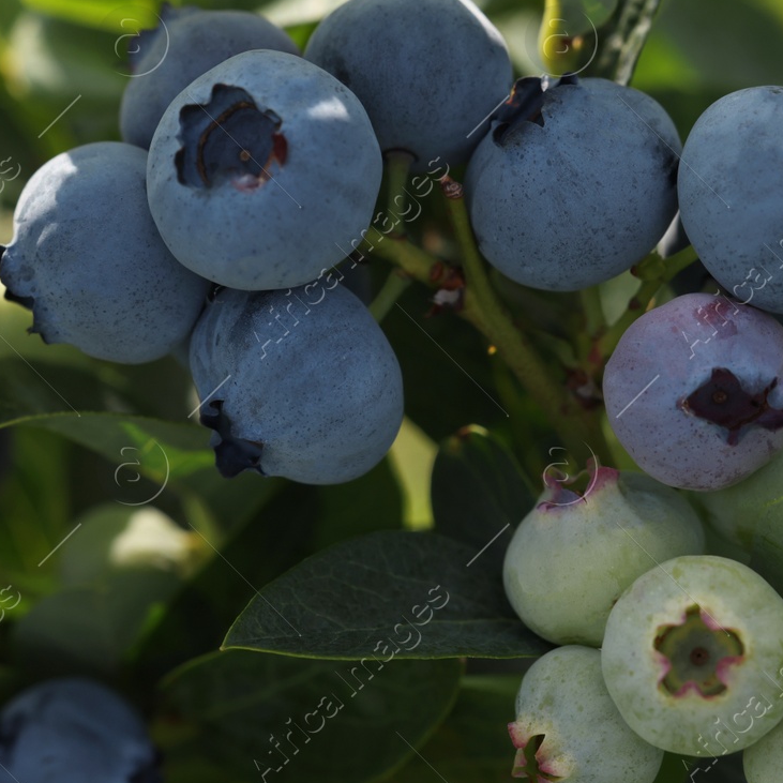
> Not the length, the width: how wide is the blueberry @ x=264, y=172? Measure in centimeters. Just the number.
1.5
> What's the physical length of the pale green berry @ x=592, y=552? Measure in centimeters. Just the number.
1.3
> depth from camera for the blueberry @ x=264, y=172
Measure in centimeters. Just the number.
11.9
